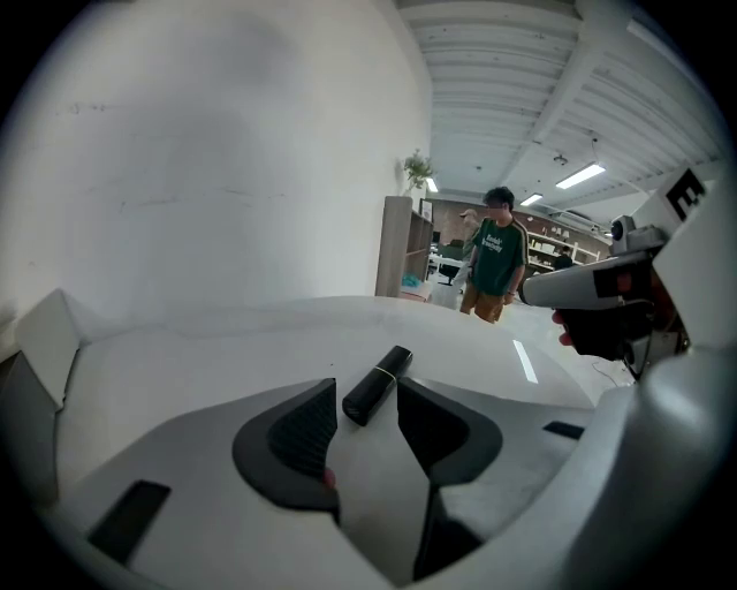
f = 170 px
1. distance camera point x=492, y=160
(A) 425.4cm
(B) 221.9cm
(B) 221.9cm
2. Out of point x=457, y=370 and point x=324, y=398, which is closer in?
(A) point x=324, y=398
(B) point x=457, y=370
(A) point x=324, y=398
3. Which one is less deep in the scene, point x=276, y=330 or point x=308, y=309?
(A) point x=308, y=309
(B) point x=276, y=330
(B) point x=276, y=330
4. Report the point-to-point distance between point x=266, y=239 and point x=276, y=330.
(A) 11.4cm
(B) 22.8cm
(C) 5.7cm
(B) 22.8cm
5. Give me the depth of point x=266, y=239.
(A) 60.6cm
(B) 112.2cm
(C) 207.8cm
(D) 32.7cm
(D) 32.7cm
